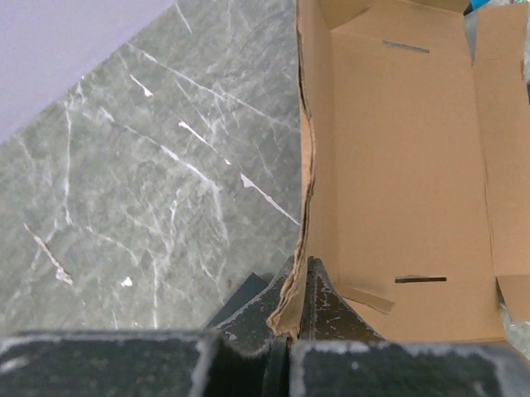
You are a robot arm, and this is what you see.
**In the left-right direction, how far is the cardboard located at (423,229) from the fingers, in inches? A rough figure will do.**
Right: 4 inches

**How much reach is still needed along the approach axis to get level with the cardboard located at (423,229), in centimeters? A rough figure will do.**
16 centimeters

